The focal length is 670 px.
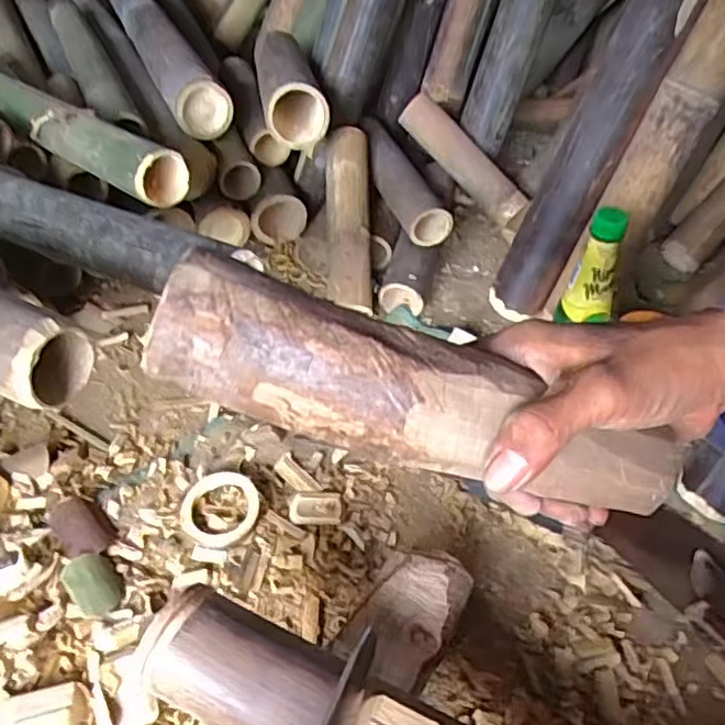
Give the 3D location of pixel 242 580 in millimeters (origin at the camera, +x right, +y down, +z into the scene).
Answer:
(-105, 190, 587)

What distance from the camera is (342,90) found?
3.013 ft

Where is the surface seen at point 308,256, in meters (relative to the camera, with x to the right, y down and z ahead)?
(-0.072, -0.140, 0.888)

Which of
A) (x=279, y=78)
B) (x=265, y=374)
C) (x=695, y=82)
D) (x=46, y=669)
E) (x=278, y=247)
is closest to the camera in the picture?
(x=265, y=374)

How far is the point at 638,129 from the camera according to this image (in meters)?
0.693

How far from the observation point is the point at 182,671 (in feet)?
1.402

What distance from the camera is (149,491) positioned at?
0.646m

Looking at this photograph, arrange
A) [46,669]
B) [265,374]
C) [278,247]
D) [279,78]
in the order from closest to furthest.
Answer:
[265,374]
[46,669]
[279,78]
[278,247]

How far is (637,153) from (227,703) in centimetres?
62.6

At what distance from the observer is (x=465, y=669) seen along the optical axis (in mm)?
543

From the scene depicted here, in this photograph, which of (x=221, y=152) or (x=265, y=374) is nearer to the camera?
(x=265, y=374)

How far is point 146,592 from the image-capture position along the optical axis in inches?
22.66

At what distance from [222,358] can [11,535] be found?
1.407 ft

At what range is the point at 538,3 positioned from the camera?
857 millimetres

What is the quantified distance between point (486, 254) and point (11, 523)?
0.652 metres

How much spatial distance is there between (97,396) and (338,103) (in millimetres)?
513

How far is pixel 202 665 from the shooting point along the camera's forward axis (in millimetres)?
425

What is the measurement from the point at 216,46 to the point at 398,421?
113.9 centimetres

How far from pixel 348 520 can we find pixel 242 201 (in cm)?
46.0

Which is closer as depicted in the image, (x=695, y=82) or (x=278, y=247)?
(x=695, y=82)

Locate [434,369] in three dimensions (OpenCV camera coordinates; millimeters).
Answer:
(32, 3, 304)

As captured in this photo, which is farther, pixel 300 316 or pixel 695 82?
pixel 695 82

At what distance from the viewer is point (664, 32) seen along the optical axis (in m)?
0.666
